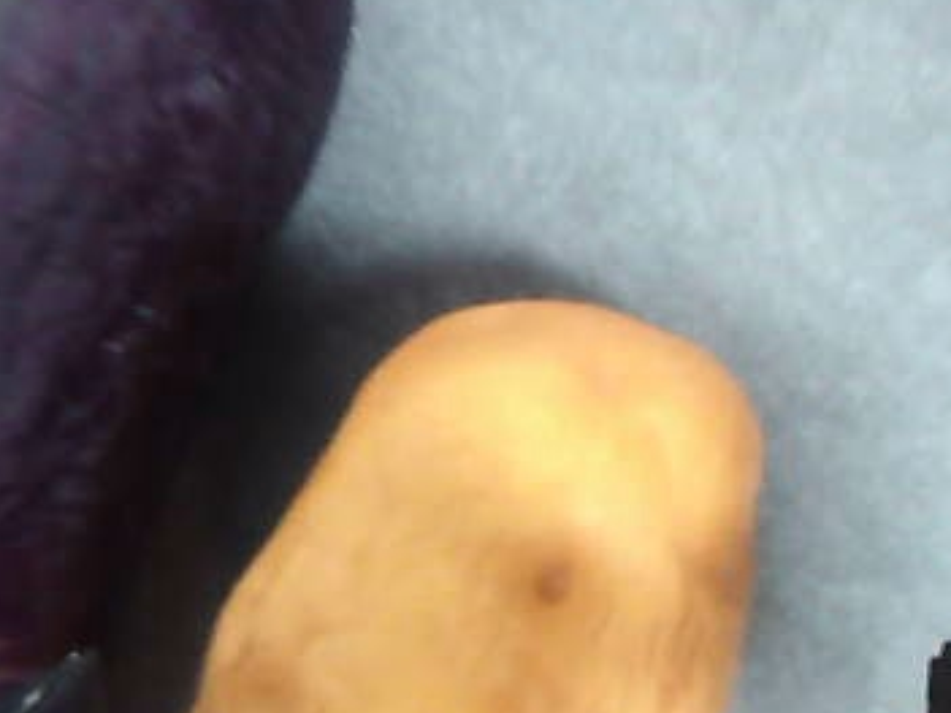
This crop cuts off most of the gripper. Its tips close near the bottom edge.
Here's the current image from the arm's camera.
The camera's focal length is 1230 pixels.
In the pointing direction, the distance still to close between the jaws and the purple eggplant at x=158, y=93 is five centimetres.
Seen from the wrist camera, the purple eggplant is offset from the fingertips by five centimetres to the left.
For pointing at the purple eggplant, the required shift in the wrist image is up.
